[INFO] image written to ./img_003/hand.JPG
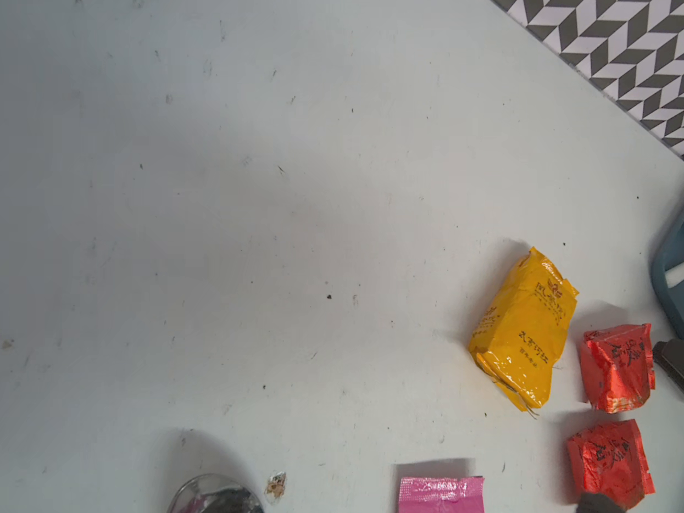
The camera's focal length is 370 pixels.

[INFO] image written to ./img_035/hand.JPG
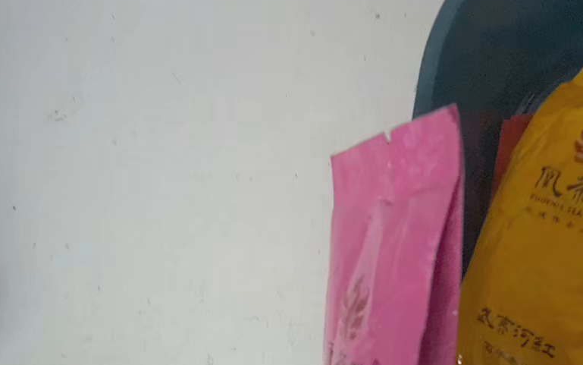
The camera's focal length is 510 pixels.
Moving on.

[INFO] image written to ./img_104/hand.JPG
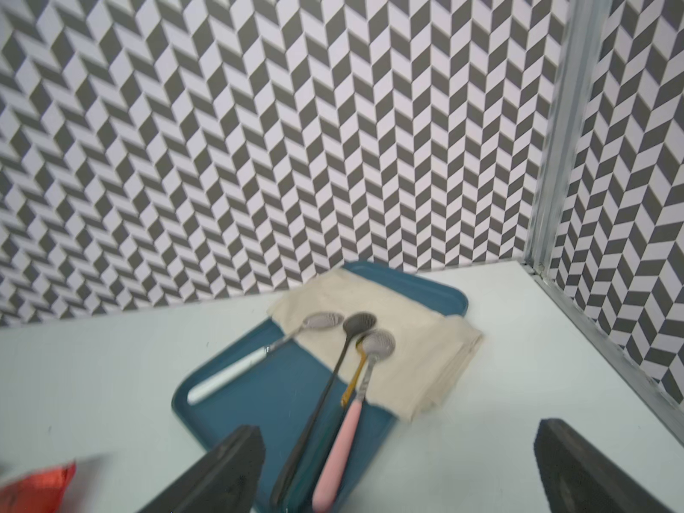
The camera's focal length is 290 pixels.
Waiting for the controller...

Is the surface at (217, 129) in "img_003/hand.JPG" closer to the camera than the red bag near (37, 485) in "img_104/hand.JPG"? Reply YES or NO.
YES
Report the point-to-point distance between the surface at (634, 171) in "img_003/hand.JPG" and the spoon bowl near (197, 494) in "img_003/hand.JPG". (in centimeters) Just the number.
48.4
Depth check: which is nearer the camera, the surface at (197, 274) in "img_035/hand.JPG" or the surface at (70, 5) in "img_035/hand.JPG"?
surface at (197, 274) in "img_035/hand.JPG"
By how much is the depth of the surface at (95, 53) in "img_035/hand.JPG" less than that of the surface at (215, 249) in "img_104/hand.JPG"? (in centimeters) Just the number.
16.0
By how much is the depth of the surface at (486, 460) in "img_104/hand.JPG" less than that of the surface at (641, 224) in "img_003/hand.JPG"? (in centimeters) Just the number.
15.8
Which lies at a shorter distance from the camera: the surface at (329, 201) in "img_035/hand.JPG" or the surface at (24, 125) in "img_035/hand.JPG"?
surface at (329, 201) in "img_035/hand.JPG"
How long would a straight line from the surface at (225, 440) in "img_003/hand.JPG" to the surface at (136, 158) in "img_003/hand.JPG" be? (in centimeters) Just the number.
13.3
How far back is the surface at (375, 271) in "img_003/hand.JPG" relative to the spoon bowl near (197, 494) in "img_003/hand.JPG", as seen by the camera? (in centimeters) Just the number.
7.3
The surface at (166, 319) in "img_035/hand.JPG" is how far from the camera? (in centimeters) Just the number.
26.4
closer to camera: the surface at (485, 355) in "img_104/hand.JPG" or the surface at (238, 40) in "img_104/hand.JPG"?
surface at (485, 355) in "img_104/hand.JPG"
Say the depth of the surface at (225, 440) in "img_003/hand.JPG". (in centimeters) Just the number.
17.2
